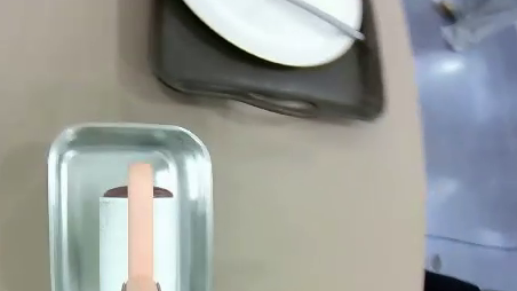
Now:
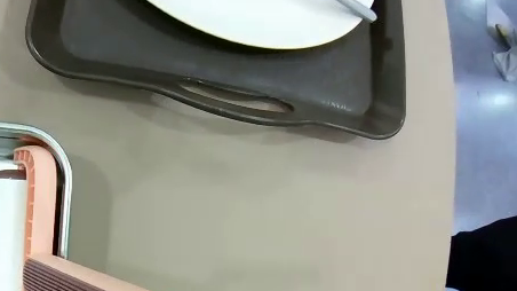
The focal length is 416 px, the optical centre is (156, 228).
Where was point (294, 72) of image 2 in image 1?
[312, 79]
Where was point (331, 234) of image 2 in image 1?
[345, 187]
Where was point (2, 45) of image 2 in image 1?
[122, 68]
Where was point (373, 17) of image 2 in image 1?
[362, 37]
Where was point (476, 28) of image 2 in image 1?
[422, 3]
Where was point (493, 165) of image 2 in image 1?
[449, 126]
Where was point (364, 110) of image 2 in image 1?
[358, 102]
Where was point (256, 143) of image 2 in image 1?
[295, 130]
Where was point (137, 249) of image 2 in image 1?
[231, 207]
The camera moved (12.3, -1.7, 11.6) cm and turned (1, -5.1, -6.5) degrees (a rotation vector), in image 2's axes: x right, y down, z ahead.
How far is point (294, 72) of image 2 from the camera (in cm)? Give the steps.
Same point in image 1: (312, 79)
Lens distortion: too large to triangulate
Depth ≈ 28.9 cm
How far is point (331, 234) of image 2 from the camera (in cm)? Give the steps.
Same point in image 1: (345, 187)
Lens distortion: too large to triangulate
Depth ≈ 30.4 cm
